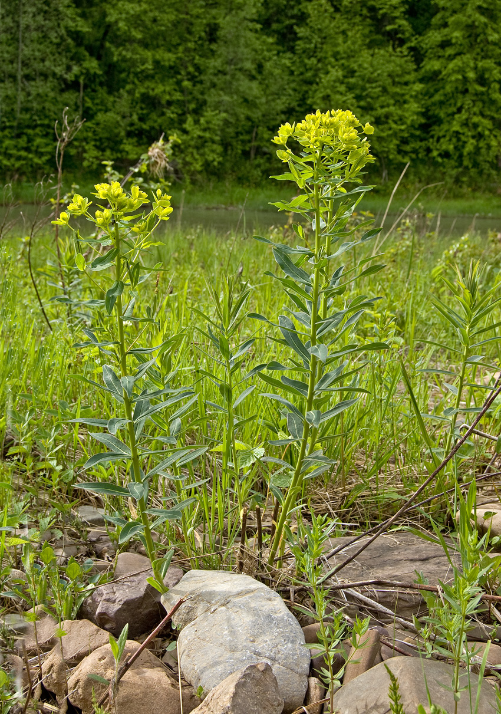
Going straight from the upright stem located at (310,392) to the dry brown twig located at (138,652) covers 0.37 meters.
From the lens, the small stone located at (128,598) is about 1.08 meters away.
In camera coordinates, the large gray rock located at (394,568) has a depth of 1.18 meters.
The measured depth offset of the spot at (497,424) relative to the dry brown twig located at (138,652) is 0.56 meters.
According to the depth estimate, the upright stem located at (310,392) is 1.05 meters from the camera.
